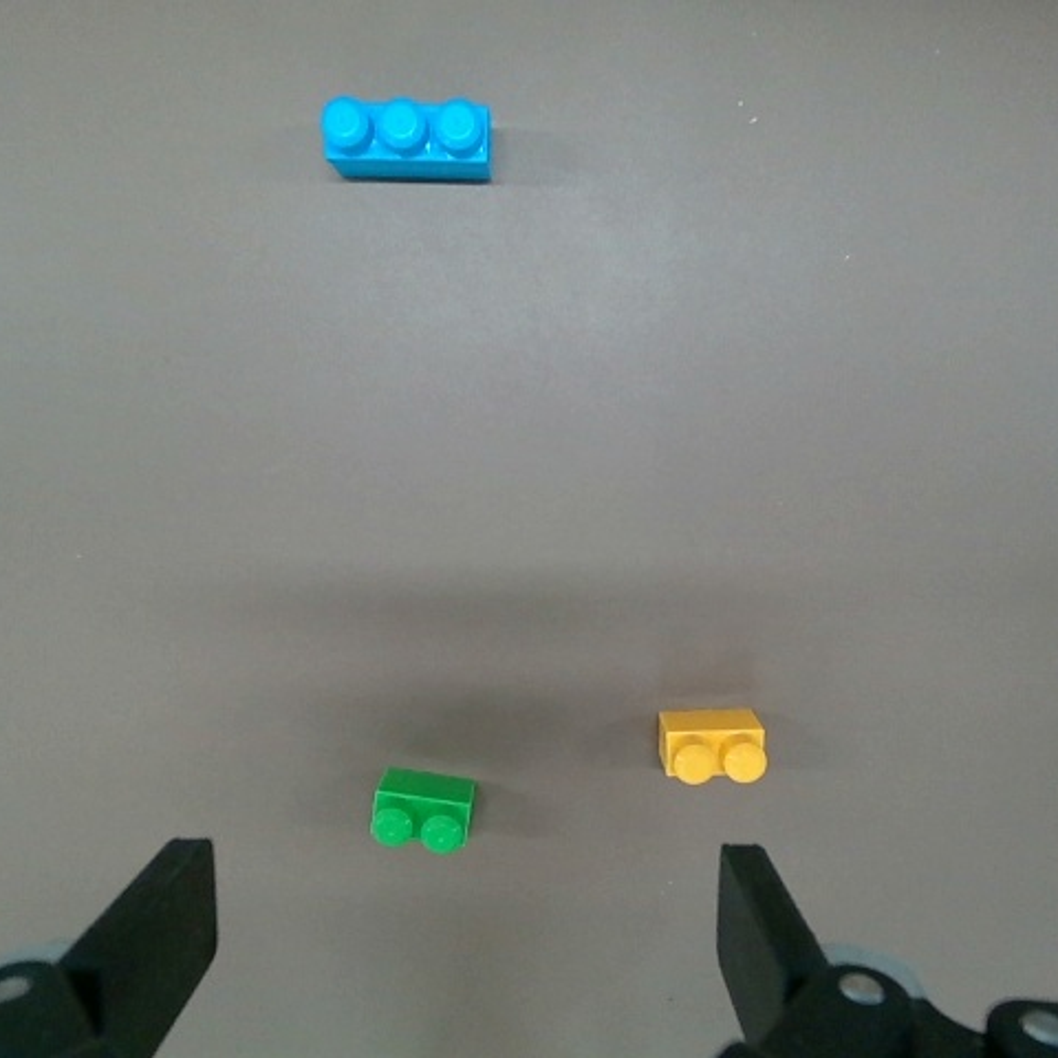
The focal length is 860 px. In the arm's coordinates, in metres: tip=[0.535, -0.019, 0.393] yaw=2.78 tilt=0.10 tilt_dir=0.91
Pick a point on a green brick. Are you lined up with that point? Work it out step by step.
Green brick: pixel (424, 810)
Going straight down, the gripper lands at: (527, 521)
Gap right in the picture: about -0.068 m
Gap up in the picture: about -0.179 m
Picture right, in the arm's axes = (cos(yaw), sin(yaw)) = (cos(2.78), sin(2.78)) = (-0.935, 0.354)
Picture up, in the arm's axes = (-sin(yaw), cos(yaw)) = (-0.354, -0.935)
Move = gap right * picture right + gap up * picture up = -0.068 * (-0.935, 0.354) + (-0.179) * (-0.354, -0.935) = (0.127, 0.143) m
New position = tip + move = (0.535, -0.019) + (0.127, 0.143) = (0.662, 0.124) m
Distance to move = sqrt(0.127^2 + 0.143^2) = 0.191 m
Lined up (within 0.02 m)? 0.191 >= 0.02, so no
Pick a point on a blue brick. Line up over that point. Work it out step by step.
Blue brick: pixel (404, 137)
Going straight down, the gripper lands at: (527, 521)
Gap right in the picture: about -0.062 m
Gap up in the picture: about 0.226 m
Picture right, in the arm's axes = (cos(yaw), sin(yaw)) = (cos(2.78), sin(2.78)) = (-0.935, 0.354)
Picture up, in the arm's axes = (-sin(yaw), cos(yaw)) = (-0.354, -0.935)
Move = gap right * picture right + gap up * picture up = -0.062 * (-0.935, 0.354) + 0.226 * (-0.354, -0.935) = (-0.022, -0.233) m
New position = tip + move = (0.535, -0.019) + (-0.022, -0.233) = (0.513, -0.252) m
Distance to move = sqrt((-0.022)^2 + (-0.233)^2) = 0.234 m
Already lined up (within 0.02 m)? 0.234 >= 0.02, so no
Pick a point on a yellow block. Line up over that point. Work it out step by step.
Yellow block: pixel (715, 743)
Going straight down, the gripper lands at: (527, 521)
Gap right in the picture: about 0.116 m
Gap up in the picture: about -0.138 m
Picture right, in the arm's axes = (cos(yaw), sin(yaw)) = (cos(2.78), sin(2.78)) = (-0.935, 0.354)
Picture up, in the arm's axes = (-sin(yaw), cos(yaw)) = (-0.354, -0.935)
Move = gap right * picture right + gap up * picture up = 0.116 * (-0.935, 0.354) + (-0.138) * (-0.354, -0.935) = (-0.060, 0.170) m
New position = tip + move = (0.535, -0.019) + (-0.060, 0.170) = (0.475, 0.151) m
Distance to move = sqrt((-0.060)^2 + 0.170^2) = 0.180 m
Already lined up (within 0.02 m)? 0.180 >= 0.02, so no
